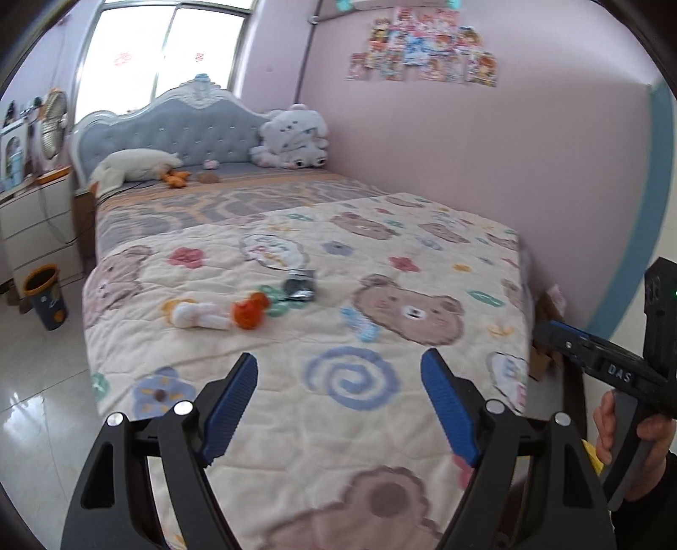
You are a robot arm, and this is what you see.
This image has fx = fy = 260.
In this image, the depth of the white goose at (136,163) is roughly one hundred seven centimetres.
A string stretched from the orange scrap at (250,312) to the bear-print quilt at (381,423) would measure twenty-three centimetres.
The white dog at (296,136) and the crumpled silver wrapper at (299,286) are one hundred ninety-three centimetres apart.
